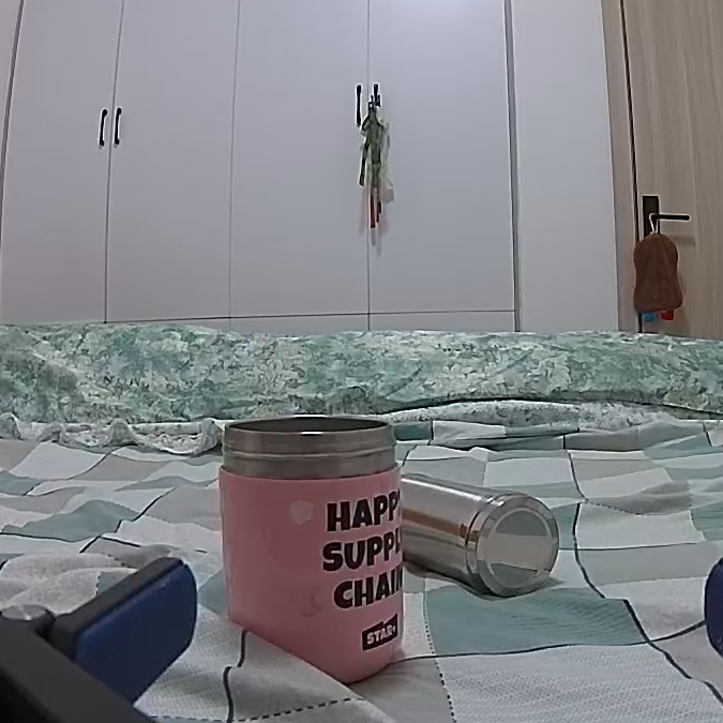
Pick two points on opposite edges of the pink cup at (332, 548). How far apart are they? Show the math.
Actual size ≈ 7.8 cm
Opposite edges: (223, 553), (400, 545)
Size in pixels = sqrt((400 - 223)^2 + (553 - 545)^2) = 177 px
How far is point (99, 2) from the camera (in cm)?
237.3
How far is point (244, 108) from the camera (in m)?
2.365
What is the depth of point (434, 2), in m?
2.350
